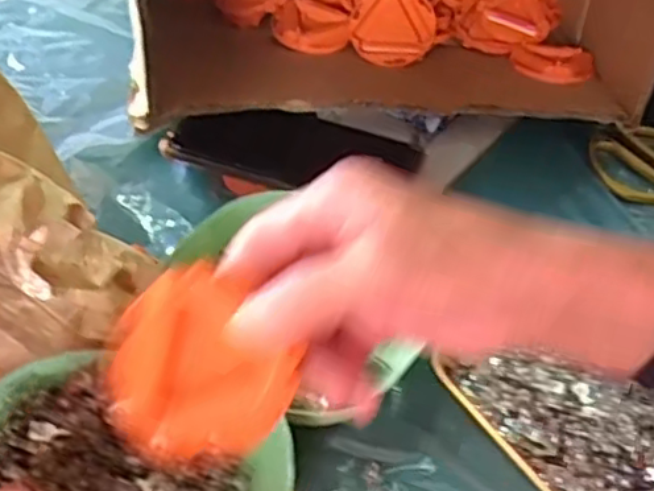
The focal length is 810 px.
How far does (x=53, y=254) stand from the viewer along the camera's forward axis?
329 millimetres

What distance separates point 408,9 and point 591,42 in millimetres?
148

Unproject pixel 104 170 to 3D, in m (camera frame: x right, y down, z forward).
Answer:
(-0.147, -0.049, 0.535)

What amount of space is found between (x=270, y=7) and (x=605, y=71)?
0.275 meters

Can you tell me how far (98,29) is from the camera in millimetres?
683

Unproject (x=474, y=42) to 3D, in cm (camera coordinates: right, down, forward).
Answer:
(12.4, -17.1, 67.7)

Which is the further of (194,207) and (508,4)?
(508,4)

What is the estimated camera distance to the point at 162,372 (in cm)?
27.1

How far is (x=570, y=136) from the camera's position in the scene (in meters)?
0.591

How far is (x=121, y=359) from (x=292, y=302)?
0.196 feet

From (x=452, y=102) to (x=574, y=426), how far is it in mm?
302

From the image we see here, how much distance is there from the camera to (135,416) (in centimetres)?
26.7

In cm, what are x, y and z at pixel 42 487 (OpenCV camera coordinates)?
(-11.3, 9.6, 32.4)

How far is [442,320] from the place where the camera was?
287 mm

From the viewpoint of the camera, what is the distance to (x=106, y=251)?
34.8 cm

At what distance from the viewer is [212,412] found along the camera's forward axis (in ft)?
0.893

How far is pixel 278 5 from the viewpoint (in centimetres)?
65.4

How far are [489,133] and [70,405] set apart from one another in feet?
1.219

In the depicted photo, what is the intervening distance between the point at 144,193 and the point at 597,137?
0.338 m
